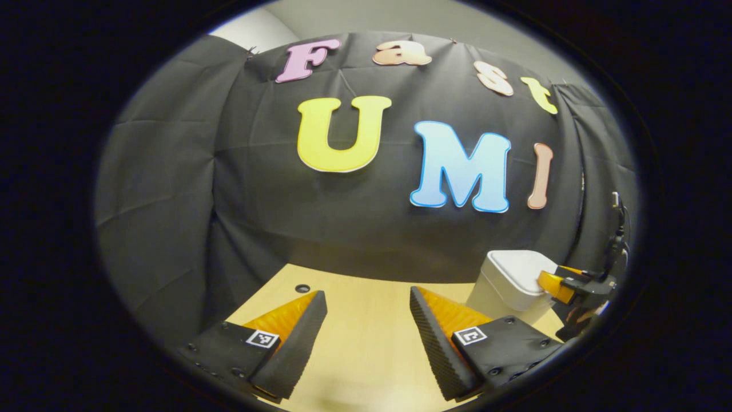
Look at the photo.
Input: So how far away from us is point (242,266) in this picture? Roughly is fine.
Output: Roughly 80 cm.
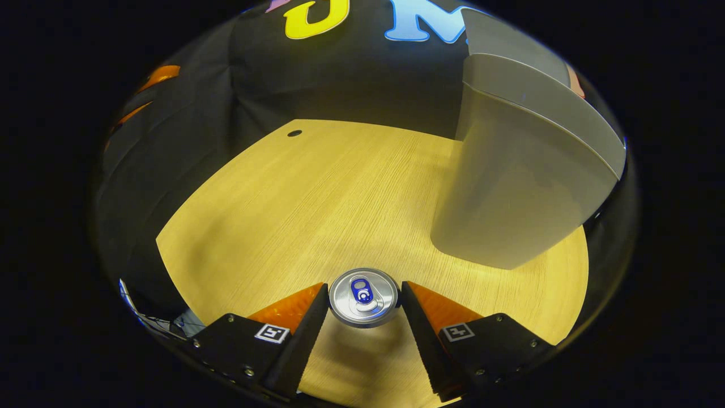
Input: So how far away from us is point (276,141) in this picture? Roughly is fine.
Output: Roughly 54 cm.
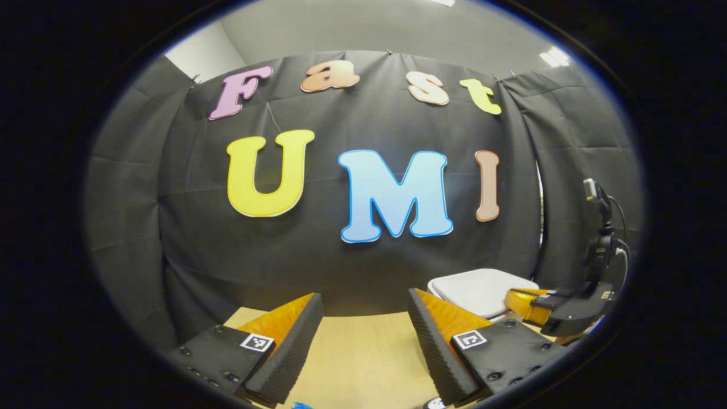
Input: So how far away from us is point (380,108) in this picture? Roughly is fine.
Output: Roughly 51 cm.
